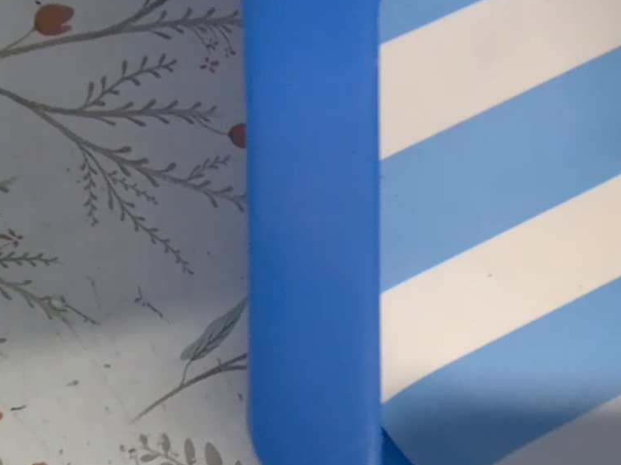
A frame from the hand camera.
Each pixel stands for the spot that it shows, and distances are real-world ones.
[request] Please estimate how far the point at (433,358) lies from the point at (600,315).
[reply] Straight line: 0.060 m.
[request] What depth would a depth sensor at the camera report for the point at (563,41)?
[reply] About 0.178 m from the camera.
[request] Compared with the point at (260,277), is the point at (206,305) farther from the camera?
[reply] Yes
[request] Distance of the point at (244,395) from the lens?
[reply] Roughly 0.173 m.
